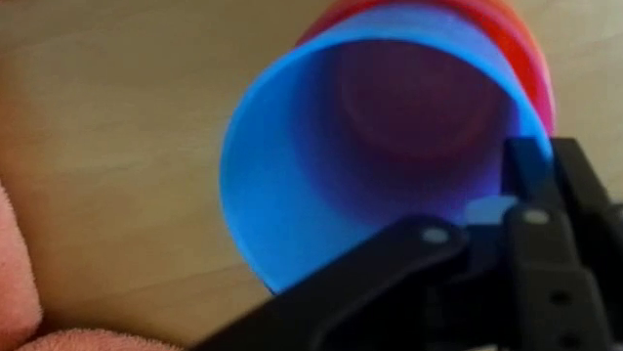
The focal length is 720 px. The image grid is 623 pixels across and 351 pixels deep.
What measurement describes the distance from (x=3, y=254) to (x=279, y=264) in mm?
216

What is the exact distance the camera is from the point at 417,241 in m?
0.117

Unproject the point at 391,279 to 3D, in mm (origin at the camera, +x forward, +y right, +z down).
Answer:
(108, 12, 15)

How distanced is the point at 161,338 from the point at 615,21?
0.856 feet

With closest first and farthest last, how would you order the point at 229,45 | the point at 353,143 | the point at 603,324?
1. the point at 603,324
2. the point at 353,143
3. the point at 229,45

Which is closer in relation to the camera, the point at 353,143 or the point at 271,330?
the point at 271,330

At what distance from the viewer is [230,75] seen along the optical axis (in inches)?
12.23

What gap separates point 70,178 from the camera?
0.344 metres

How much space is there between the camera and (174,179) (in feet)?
1.102

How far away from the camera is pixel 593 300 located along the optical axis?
94mm

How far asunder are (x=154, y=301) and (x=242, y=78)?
0.124 m

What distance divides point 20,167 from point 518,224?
279 mm

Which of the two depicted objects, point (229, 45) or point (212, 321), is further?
point (212, 321)

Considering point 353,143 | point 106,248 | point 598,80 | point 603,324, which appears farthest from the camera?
point 106,248

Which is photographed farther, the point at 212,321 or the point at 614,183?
the point at 212,321

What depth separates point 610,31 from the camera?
275 millimetres

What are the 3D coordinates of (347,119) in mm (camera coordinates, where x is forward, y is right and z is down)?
(243, 12, -19)

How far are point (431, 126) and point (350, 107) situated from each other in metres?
0.029

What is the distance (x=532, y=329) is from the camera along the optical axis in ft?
0.292

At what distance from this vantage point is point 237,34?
0.302m

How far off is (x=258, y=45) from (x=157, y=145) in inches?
2.62

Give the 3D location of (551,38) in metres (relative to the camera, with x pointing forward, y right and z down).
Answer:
(0.280, 0.098, -0.056)

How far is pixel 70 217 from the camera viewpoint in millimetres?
353
